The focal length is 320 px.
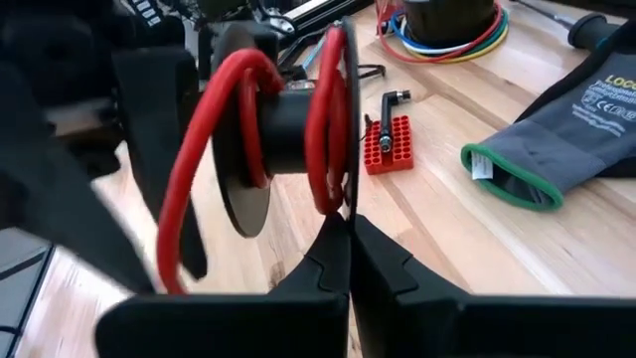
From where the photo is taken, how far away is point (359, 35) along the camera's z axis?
532 millimetres

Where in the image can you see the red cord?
(195,140)

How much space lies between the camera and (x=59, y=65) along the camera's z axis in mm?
115

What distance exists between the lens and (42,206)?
97mm

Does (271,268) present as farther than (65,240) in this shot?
Yes

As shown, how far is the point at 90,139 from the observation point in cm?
13.5

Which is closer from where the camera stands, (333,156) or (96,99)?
(333,156)

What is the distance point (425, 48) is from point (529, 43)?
0.373 ft

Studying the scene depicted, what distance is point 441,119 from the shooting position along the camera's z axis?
335 millimetres

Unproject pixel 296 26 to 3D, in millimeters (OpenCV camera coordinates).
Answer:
(-37, -279, 599)

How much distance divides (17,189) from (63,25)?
2.31 inches

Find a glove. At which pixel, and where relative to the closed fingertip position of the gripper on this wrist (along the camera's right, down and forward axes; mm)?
(566, 129), offset (191, -55, 147)

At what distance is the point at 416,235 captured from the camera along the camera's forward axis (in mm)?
257

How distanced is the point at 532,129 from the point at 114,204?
0.502 m

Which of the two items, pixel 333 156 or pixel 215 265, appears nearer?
pixel 333 156

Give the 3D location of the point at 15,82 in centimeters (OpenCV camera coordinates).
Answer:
(-8.8, -2.7, 9.4)

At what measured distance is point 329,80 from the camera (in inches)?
3.32

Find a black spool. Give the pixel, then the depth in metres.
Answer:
[288, 125], 0.094 metres

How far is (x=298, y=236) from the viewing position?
0.978 feet

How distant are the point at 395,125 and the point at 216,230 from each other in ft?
0.716
